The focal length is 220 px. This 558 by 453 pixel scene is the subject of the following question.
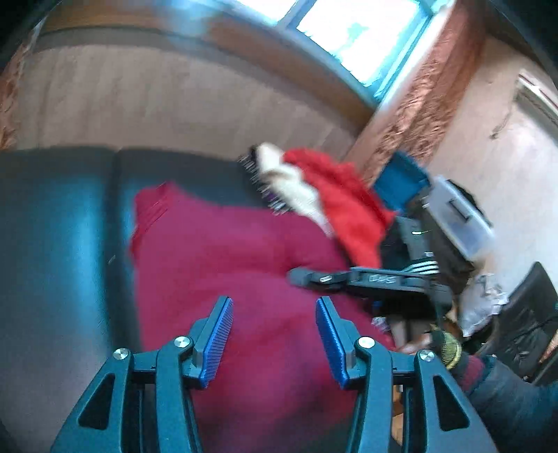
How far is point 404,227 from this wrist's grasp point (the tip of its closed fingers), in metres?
0.18

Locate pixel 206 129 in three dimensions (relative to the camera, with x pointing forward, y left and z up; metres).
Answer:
(0.597, 0.218, 0.358)

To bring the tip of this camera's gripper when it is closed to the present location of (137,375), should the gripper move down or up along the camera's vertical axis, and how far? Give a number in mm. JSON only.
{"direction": "down", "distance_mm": 19}

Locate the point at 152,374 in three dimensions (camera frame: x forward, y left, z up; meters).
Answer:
(0.063, 0.048, -0.052)

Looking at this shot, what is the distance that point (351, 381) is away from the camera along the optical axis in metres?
0.07

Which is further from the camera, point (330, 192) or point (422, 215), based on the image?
point (422, 215)

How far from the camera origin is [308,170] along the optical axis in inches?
19.20

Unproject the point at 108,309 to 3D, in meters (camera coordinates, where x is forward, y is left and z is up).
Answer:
(0.163, 0.167, -0.068)

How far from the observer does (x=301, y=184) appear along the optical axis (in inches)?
18.42

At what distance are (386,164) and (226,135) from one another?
2.412 feet

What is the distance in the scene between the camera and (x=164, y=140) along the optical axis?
55.3cm

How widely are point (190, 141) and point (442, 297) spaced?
0.73 m

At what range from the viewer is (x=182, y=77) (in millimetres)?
433

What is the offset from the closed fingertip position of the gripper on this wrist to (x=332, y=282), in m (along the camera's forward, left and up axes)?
(0.075, -0.056, -0.005)

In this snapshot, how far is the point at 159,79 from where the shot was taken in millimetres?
404

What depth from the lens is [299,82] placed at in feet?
1.96

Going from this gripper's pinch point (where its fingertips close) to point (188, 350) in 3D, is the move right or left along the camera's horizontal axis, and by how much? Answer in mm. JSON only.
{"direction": "left", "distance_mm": 34}

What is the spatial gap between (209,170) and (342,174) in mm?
315

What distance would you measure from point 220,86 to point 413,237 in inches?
24.92

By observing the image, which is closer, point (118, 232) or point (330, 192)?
point (118, 232)

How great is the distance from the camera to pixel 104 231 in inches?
8.58

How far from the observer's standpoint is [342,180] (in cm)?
47.9

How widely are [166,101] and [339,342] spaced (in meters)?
0.68

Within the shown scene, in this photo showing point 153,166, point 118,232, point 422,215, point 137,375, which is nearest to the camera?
point 137,375

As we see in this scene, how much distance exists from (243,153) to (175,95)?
0.33 m

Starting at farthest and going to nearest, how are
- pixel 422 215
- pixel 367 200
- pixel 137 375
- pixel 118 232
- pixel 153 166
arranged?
pixel 422 215 > pixel 367 200 > pixel 153 166 > pixel 118 232 > pixel 137 375
